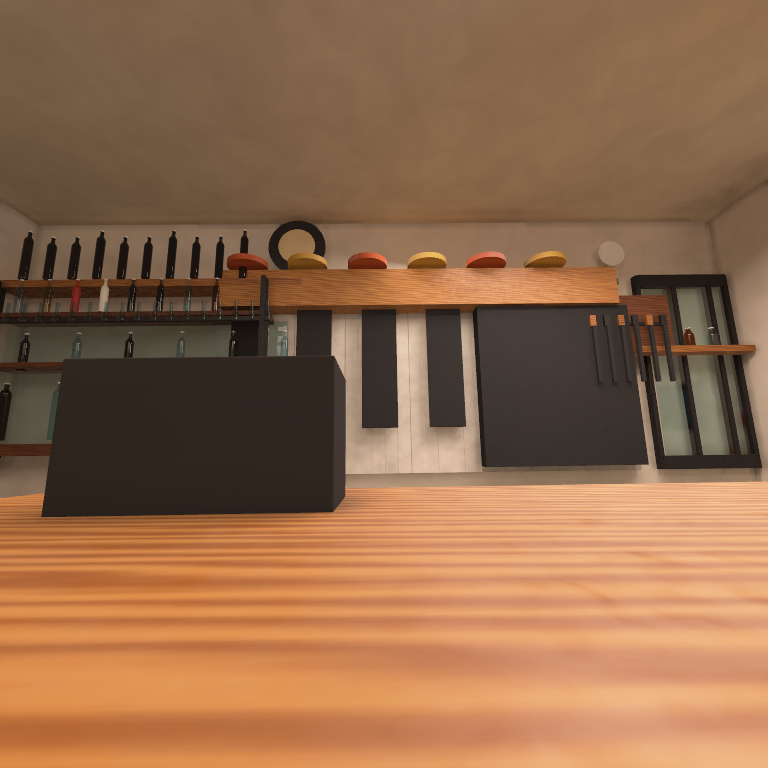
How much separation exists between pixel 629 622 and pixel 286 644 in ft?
0.326

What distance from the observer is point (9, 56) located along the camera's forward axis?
7.231ft

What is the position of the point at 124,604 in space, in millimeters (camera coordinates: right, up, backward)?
(-90, -76, -130)

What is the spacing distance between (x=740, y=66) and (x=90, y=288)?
5.136 m

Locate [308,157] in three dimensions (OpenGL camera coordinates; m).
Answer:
(-0.602, 1.807, -2.990)

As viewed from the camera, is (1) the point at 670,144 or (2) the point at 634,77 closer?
(2) the point at 634,77

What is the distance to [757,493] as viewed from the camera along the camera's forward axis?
0.410 m

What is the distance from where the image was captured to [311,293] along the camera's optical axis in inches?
133.94

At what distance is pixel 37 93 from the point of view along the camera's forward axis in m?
2.431

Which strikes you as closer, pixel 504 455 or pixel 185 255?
pixel 504 455

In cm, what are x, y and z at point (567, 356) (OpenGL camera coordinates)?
(165.3, 24.8, -337.7)

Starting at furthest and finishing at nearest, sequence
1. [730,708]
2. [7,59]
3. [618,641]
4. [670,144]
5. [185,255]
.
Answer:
[185,255] → [670,144] → [7,59] → [618,641] → [730,708]

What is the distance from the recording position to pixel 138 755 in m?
0.064

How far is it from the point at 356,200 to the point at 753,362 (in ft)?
13.020

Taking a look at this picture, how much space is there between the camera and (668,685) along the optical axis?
81mm

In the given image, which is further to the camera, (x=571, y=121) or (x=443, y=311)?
(x=443, y=311)

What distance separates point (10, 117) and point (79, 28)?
3.489 ft

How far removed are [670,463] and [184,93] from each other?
476.0cm

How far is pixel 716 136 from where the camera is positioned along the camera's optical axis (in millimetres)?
2846

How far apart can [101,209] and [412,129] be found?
303.4cm

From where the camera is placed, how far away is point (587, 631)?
106 mm

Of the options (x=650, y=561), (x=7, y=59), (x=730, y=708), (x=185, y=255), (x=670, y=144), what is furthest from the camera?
(x=185, y=255)

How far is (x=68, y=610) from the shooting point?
0.411ft
